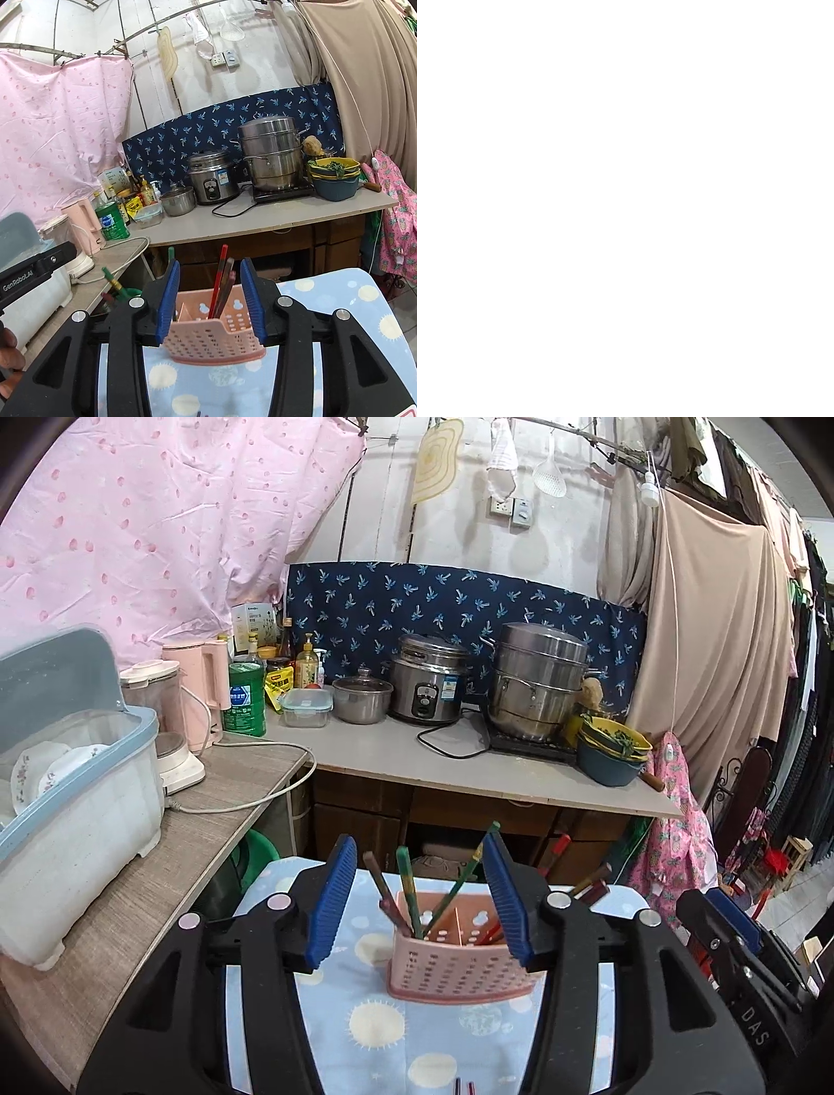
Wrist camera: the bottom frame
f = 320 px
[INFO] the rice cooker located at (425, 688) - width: 9 in
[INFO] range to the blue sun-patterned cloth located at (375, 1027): 10 in
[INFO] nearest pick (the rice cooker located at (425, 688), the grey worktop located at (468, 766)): the grey worktop
